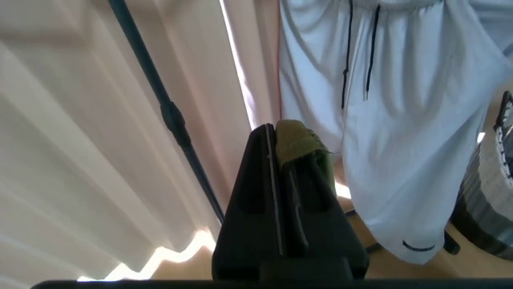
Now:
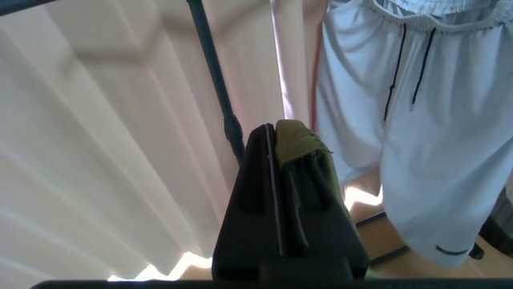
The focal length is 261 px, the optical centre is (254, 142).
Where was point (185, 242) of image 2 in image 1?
[156, 236]
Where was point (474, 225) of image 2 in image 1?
[437, 220]
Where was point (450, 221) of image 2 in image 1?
[414, 215]
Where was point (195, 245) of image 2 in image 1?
[166, 239]
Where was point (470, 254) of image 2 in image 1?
[446, 249]
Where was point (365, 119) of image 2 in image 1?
[325, 107]
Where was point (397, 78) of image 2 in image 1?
[349, 61]
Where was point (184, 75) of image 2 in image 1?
[125, 59]
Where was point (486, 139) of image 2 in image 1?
[435, 126]
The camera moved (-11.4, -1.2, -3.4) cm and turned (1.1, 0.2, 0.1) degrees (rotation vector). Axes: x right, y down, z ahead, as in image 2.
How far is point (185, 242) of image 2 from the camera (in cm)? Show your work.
In image 1: (156, 236)
Lens distortion: small
Corrected for the turn = (156, 236) rotated by (-1.1, -0.2, -0.1) degrees = (154, 242)
Shift in x = 154 − 185 = -31 px
Pixels from centre = 154 − 254 = -100 px
Depth = (focal length × move right − pixels from centre × move ahead) ÷ shift = (261 × (-11.4) − (-100) × (-3.4)) ÷ (-31) = (-2975.4 − 340) ÷ (-31) = -3315.4 ÷ (-31) = 106.9 cm
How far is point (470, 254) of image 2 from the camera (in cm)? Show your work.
In image 1: (446, 249)
Lens distortion: small
Corrected for the turn = (446, 249) rotated by (-1.1, -0.2, -0.1) degrees = (446, 254)
Shift in x = 446 − 470 = -24 px
Pixels from centre = 446 − 254 = 192 px
Depth = (focal length × move right − pixels from centre × move ahead) ÷ shift = (261 × (-11.4) − 192 × (-3.4)) ÷ (-24) = (-2975.4 − (-652.8)) ÷ (-24) = -2322.6 ÷ (-24) = 96.8 cm
